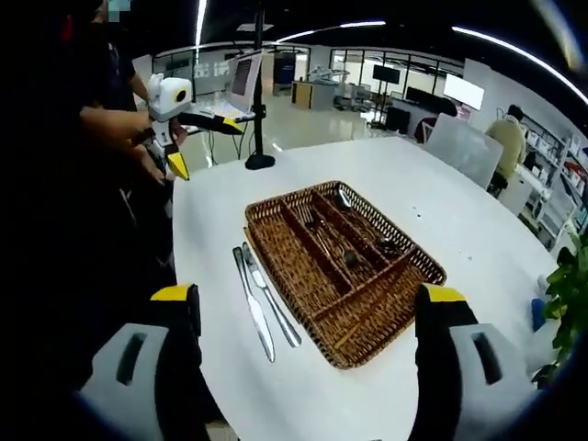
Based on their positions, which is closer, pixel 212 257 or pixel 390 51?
pixel 212 257

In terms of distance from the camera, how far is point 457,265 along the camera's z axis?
0.343 meters

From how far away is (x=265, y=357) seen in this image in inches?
8.39

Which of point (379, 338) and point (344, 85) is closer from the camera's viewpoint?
point (379, 338)

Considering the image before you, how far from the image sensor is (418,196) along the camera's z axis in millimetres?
561

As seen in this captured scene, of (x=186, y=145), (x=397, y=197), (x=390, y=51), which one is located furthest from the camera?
(x=390, y=51)

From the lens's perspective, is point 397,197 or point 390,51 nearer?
point 397,197

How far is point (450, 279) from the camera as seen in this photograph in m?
0.316

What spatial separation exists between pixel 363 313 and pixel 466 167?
0.995 m

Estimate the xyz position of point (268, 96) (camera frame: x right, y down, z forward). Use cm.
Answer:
(-122.6, -370.6, 590.4)

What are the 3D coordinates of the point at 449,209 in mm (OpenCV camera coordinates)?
(486, 15, 519)

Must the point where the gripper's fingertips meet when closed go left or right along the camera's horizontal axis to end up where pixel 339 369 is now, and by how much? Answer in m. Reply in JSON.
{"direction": "right", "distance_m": 0.039}

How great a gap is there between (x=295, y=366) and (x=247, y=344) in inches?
3.05

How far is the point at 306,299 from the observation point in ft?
0.960

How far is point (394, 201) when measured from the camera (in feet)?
1.728

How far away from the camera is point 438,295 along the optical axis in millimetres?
77

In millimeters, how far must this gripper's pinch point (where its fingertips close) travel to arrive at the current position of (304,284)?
204

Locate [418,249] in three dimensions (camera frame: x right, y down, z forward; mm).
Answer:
(224, 88, 328)

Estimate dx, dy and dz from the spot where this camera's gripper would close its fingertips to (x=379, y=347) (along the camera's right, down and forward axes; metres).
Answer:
(0.088, 0.133, 0.062)

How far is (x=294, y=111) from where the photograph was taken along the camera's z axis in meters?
4.719

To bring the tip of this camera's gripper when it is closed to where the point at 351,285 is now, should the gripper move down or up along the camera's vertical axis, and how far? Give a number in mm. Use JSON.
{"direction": "down", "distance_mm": 67}

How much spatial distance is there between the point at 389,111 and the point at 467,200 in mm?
4203

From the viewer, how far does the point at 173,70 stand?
154.95 inches

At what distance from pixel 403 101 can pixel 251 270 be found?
4787mm

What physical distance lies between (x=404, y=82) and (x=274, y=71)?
160.21 inches

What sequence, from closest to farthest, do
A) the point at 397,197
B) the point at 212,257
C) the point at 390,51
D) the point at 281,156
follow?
the point at 212,257 < the point at 397,197 < the point at 281,156 < the point at 390,51

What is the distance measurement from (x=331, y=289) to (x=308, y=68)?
275.11 inches
